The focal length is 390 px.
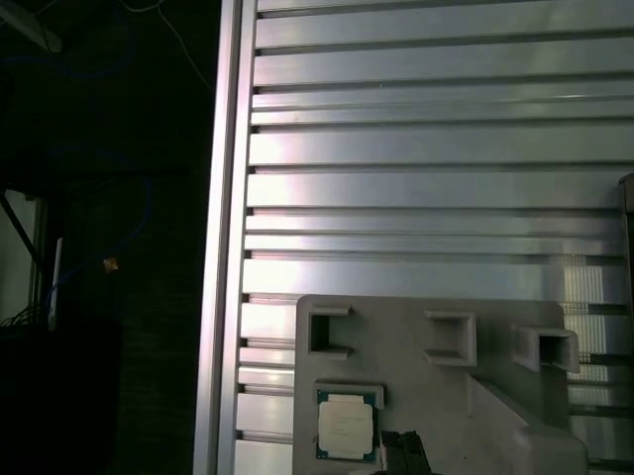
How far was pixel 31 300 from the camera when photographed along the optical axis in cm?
108.6

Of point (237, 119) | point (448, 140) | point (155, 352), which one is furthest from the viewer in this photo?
point (155, 352)

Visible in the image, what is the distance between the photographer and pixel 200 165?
1.21 m

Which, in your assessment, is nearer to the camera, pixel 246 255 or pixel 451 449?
pixel 451 449

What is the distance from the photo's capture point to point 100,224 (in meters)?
1.22

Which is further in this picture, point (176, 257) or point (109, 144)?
point (109, 144)

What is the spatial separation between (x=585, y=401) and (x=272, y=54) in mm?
404

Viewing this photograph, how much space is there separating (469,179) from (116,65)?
1369 mm

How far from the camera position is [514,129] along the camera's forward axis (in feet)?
1.09

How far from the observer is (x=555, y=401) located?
30.4cm

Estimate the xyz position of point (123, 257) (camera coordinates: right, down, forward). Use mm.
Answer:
(-599, 48, 1202)

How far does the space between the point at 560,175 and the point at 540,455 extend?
9.27 inches

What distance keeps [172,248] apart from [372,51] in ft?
3.22

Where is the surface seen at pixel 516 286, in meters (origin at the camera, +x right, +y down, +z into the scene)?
(0.164, 0.037, 0.321)

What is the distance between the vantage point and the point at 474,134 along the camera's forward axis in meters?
0.34

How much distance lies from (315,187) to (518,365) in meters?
0.22

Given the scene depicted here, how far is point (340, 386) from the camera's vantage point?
0.32 m

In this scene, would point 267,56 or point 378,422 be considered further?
point 267,56

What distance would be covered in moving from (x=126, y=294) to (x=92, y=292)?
11.2 cm

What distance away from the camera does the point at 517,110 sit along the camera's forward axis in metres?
0.33

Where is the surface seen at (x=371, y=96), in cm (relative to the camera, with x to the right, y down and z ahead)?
(4.9, -13.2, 35.4)

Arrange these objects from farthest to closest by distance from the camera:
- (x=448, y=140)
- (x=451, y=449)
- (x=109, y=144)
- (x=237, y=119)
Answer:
(x=109, y=144), (x=237, y=119), (x=448, y=140), (x=451, y=449)

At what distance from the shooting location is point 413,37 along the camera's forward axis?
0.35 meters
